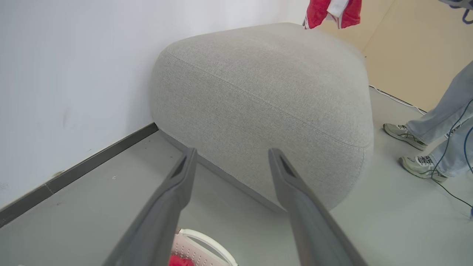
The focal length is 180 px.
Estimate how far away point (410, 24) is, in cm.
130.1
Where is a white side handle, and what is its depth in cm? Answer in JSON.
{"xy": [187, 233], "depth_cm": 29.7}
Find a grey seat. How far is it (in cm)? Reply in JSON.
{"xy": [260, 89], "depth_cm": 35.9}
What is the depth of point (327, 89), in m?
0.385
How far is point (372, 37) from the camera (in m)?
1.464
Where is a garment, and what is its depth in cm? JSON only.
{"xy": [431, 126], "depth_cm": 92.7}
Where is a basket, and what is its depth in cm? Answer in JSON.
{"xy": [187, 248], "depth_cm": 30.5}
